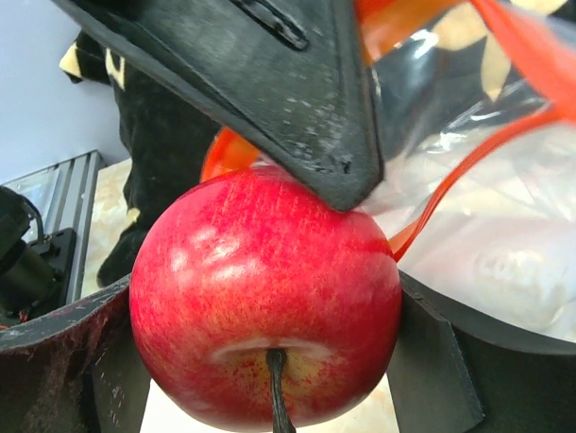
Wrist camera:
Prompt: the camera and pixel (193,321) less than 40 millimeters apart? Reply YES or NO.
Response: NO

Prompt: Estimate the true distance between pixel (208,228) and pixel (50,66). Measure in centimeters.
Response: Approximately 62.1 centimeters

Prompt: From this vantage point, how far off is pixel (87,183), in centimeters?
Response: Approximately 57.9 centimeters

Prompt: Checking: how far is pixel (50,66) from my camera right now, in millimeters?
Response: Approximately 552 millimeters

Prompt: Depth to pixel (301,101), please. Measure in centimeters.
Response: Approximately 7.9 centimeters

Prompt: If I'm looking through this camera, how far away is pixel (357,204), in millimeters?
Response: Approximately 84 millimeters

